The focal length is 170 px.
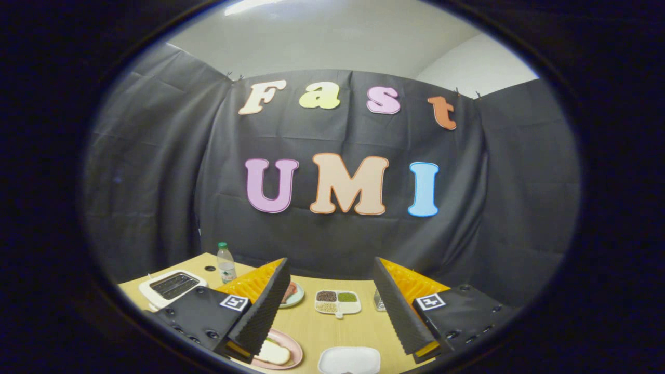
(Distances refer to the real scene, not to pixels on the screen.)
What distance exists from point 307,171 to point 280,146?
0.22 m

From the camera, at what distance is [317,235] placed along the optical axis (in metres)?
0.79

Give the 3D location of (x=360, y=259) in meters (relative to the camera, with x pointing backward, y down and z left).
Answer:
(-0.781, 0.378, -0.118)

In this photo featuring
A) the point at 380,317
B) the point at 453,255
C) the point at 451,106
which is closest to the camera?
the point at 380,317

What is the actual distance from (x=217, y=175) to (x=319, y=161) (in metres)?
0.61

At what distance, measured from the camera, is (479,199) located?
72.4cm

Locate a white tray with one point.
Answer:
[349,359]

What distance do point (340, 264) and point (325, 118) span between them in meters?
0.86

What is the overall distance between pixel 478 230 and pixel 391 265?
3.332ft

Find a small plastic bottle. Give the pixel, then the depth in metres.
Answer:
(225, 262), 0.434 metres

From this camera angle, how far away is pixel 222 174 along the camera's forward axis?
80.4 centimetres

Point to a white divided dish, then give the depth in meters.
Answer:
[337, 301], 0.491 meters

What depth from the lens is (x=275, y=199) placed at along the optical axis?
2.623 feet

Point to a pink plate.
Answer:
[293,358]

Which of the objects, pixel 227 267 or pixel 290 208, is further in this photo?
pixel 290 208

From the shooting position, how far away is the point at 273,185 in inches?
31.63

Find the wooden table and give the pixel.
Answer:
(358, 330)

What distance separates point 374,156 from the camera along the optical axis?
789 mm

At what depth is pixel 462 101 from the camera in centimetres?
79.7

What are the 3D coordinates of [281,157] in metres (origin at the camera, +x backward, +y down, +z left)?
(-0.810, -0.210, 0.281)

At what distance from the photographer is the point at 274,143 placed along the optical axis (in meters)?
0.82

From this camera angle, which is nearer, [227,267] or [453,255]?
[227,267]

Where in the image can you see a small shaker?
[378,301]
